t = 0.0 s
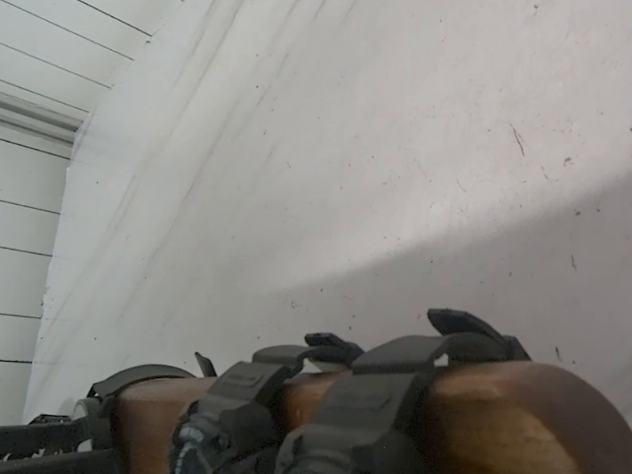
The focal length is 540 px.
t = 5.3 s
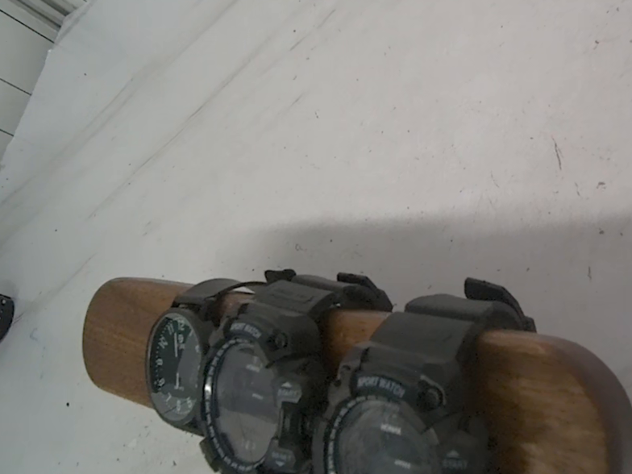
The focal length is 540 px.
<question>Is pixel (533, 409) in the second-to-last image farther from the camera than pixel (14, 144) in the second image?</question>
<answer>no</answer>
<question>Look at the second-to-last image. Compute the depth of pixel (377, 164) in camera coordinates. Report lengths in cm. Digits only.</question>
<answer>33.8</answer>
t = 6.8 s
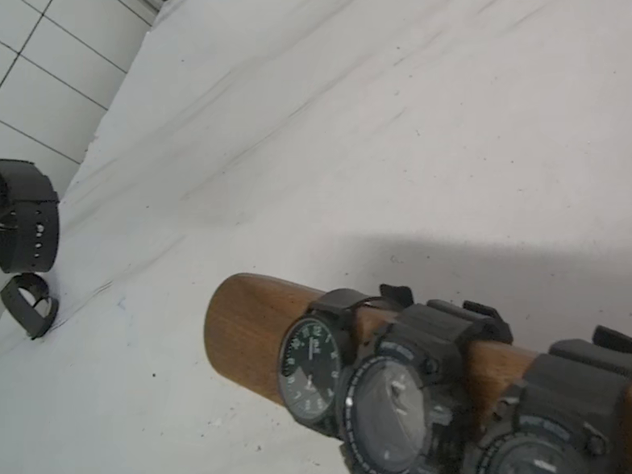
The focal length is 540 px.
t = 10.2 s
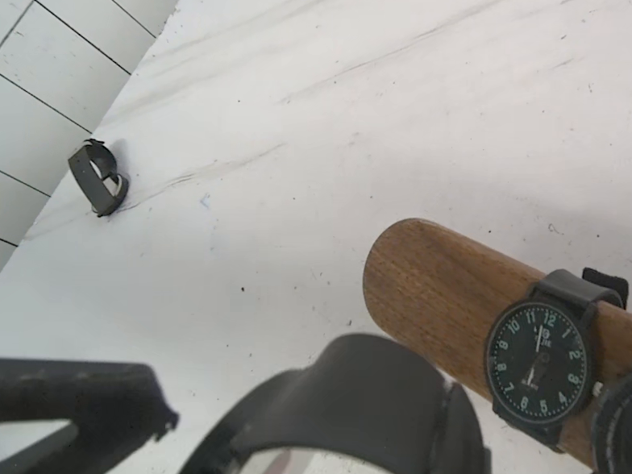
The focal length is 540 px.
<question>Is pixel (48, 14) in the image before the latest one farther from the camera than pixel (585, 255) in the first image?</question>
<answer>yes</answer>
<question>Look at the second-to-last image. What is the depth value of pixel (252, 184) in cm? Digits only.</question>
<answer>41.0</answer>
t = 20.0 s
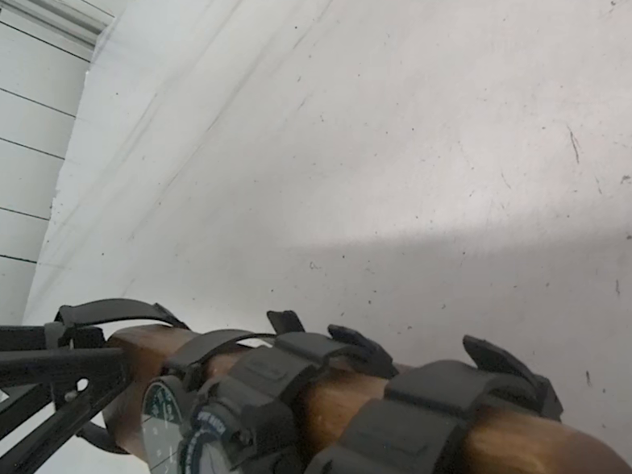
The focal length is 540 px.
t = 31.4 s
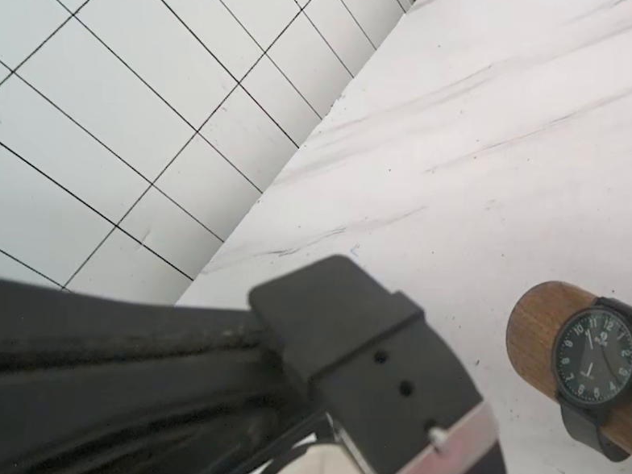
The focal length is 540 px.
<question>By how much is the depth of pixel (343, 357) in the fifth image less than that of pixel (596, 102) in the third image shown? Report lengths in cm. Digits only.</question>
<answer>6.7</answer>
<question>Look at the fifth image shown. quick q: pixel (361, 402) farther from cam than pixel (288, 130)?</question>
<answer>no</answer>
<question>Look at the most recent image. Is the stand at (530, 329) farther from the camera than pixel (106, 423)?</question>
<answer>yes</answer>
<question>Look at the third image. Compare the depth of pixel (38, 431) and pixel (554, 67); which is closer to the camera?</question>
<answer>pixel (554, 67)</answer>
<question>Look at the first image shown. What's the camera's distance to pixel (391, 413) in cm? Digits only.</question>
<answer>11.0</answer>
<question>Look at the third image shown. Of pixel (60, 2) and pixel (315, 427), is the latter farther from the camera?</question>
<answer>no</answer>
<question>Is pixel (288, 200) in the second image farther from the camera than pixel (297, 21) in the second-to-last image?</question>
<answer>no</answer>
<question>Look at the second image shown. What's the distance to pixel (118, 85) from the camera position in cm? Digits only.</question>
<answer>62.6</answer>
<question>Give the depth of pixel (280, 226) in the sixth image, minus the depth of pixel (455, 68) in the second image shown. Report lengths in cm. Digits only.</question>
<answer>41.5</answer>
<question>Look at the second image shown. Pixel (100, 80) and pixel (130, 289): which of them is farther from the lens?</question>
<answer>pixel (100, 80)</answer>
